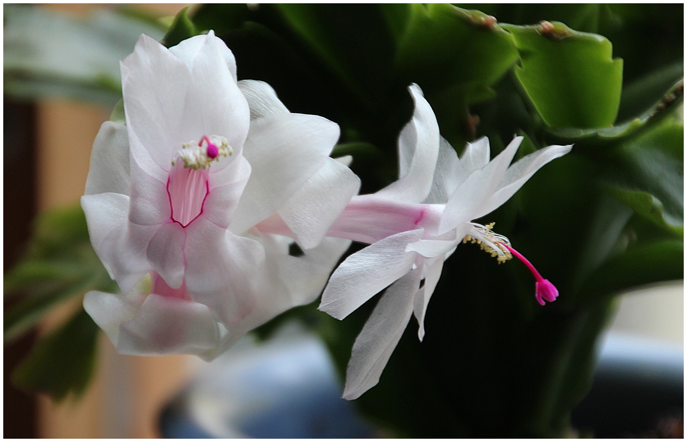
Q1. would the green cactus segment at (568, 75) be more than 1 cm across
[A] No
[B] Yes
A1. [B]

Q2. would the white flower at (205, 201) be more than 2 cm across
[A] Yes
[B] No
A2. [A]

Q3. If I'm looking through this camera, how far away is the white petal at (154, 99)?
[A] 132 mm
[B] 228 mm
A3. [A]

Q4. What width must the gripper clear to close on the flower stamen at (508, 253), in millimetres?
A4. 4 mm

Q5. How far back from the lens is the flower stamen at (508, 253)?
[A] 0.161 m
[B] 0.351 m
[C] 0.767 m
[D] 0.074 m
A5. [A]

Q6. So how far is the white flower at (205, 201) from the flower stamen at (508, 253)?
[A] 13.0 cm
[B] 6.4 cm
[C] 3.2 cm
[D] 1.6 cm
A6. [B]

